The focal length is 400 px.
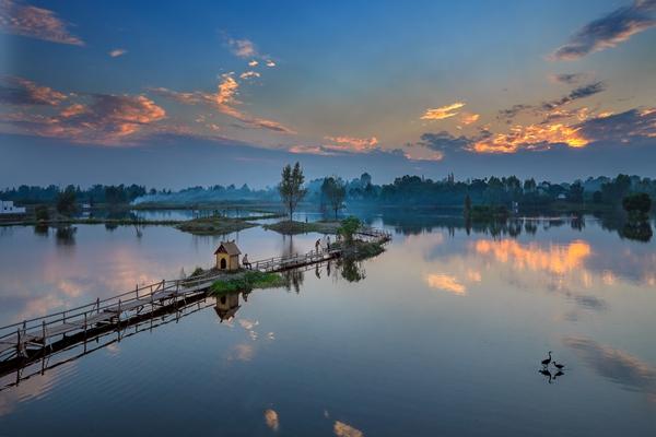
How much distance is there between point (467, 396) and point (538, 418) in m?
3.11

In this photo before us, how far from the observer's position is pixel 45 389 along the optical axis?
1992 cm

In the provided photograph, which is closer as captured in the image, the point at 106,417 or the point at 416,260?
the point at 106,417

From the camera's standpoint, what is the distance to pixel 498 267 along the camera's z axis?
53.0 m

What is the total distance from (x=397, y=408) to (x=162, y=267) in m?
42.3

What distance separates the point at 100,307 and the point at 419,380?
26.5 m

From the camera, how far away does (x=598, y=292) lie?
3944 cm

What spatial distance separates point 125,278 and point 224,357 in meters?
27.2

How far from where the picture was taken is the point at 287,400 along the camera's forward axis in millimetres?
18922

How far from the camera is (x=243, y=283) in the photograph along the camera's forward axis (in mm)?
42094

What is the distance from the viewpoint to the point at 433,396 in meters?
19.3

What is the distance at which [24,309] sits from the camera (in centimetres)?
3288

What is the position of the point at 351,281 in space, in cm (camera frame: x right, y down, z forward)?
(270, 721, 4594)

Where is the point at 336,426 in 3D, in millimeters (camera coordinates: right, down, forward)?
(343, 8722, 16766)

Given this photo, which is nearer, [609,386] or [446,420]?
[446,420]

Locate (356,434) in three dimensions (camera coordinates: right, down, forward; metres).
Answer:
(1.17, 8.76, 16.23)

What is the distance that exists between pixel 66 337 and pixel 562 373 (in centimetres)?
3132

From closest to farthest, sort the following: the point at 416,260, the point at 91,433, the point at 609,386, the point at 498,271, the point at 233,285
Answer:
1. the point at 91,433
2. the point at 609,386
3. the point at 233,285
4. the point at 498,271
5. the point at 416,260

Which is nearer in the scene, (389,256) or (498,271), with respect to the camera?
(498,271)

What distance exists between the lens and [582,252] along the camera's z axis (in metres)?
64.5

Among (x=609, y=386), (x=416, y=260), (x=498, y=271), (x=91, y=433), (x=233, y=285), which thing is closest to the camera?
(x=91, y=433)

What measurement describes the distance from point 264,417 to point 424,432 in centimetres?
683

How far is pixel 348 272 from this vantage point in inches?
2025
